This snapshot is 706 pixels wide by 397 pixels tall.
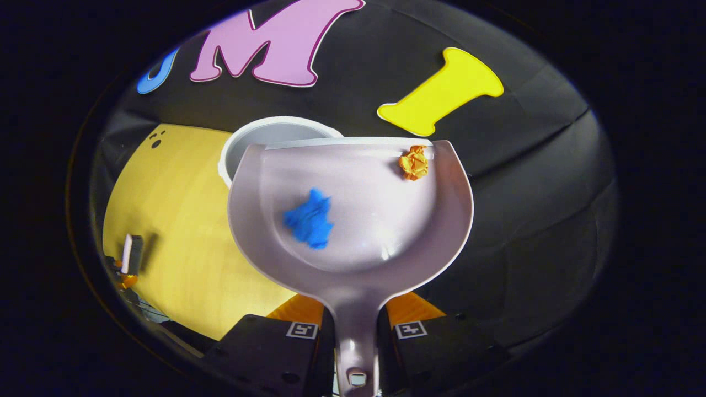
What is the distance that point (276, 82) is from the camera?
10.72 inches

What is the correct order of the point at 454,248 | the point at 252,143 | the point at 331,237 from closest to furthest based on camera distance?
the point at 454,248
the point at 331,237
the point at 252,143

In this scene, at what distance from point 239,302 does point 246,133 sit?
0.449 metres

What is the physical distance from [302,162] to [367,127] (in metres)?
0.293

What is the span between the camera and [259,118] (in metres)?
0.396

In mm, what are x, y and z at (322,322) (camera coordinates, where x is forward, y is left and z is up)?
(76, 18, -76)

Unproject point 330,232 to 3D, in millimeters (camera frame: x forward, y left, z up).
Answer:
(162, 22, -31)

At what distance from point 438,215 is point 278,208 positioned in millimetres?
159

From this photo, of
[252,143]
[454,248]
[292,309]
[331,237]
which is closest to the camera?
[292,309]

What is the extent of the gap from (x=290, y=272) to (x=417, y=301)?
0.098m

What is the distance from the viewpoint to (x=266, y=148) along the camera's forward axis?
171 mm

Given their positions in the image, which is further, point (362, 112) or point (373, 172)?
point (362, 112)

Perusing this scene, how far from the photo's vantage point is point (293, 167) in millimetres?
174

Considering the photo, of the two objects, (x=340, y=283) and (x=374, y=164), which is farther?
(x=374, y=164)

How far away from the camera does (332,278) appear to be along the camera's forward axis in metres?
0.135

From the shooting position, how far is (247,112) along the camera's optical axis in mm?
370

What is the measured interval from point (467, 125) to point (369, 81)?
25.6cm

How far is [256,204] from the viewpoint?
0.513 feet

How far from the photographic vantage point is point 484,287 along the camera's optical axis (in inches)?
19.67

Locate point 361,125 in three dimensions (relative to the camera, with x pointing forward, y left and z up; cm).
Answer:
(39.7, -1.9, 21.6)

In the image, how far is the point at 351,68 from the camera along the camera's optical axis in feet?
0.790

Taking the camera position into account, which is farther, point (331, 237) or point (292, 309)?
point (331, 237)

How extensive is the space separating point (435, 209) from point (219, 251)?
1.650 ft
